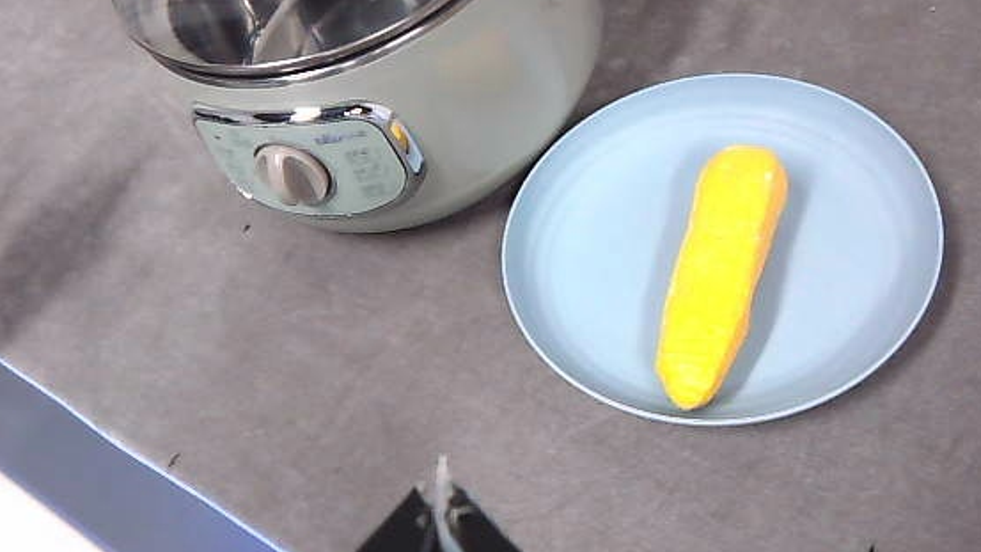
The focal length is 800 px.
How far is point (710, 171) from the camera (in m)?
0.382
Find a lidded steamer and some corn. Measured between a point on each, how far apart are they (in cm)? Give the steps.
Lidded steamer: at (495, 87), depth ≈ 38.4 cm
Corn: at (721, 274), depth ≈ 35.9 cm
Offset across the image ≈ 13.5 cm
Depth offset = 38.4 - 35.9 = 2.5 cm
Straight-line distance = √(offset across the image² + depth offset²) = √(13.5² + 2.5²) = 13.7 cm
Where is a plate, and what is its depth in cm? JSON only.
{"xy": [566, 265], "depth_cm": 42.2}
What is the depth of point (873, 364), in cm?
33.7
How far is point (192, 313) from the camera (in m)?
0.494
